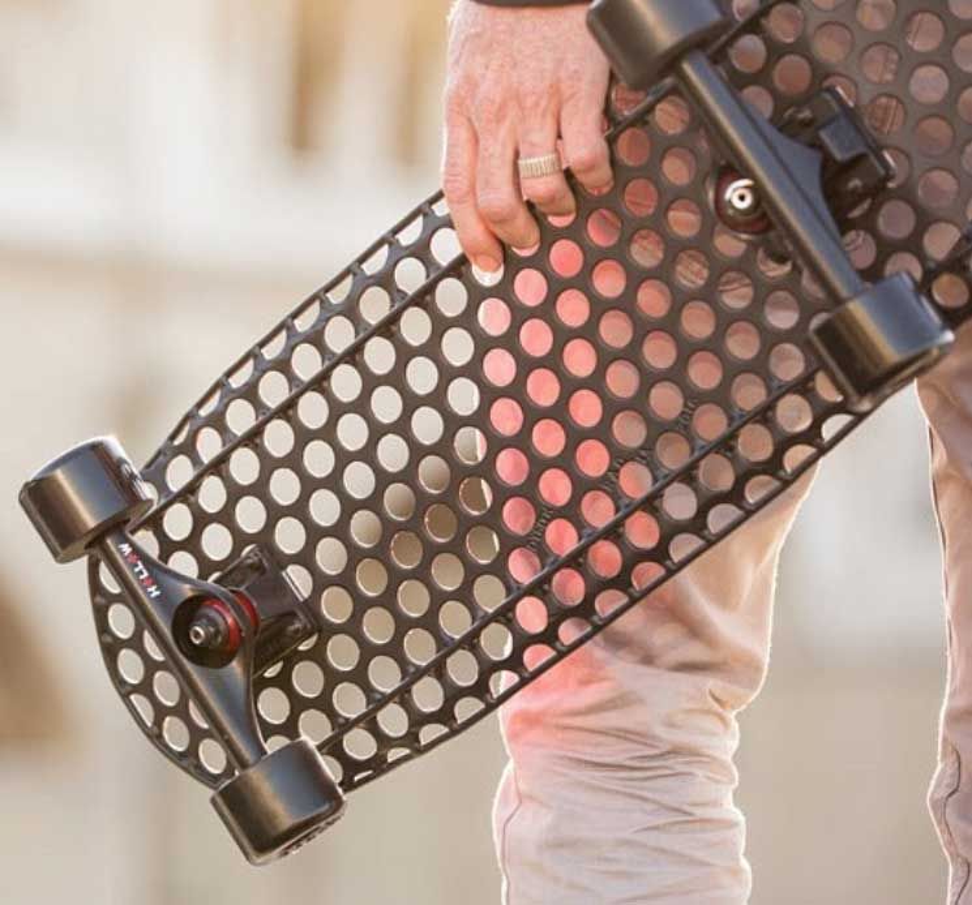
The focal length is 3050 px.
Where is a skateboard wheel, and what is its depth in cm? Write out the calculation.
Pixel: (881, 339)
Edge pixels: (831, 373), (930, 305)
Size in the image = √((930 - 831)² + (373 - 305)²) = 120 px
Actual size ≈ 5.6 cm
Depth = focal length × actual size / size in the image = 3050 × 5.6 / 120 = 142.3 cm
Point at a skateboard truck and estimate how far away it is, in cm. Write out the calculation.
Pixel: (197, 642)
Edge pixels: (72, 450), (318, 830)
Size in the image = √((318 - 72)² + (830 - 450)²) = 453 px
Actual size ≈ 24.2 cm
Depth = focal length × actual size / size in the image = 3050 × 24.2 / 453 = 162.9 cm
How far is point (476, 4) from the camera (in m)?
1.549
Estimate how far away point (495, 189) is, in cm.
154.8
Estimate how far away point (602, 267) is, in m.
1.545
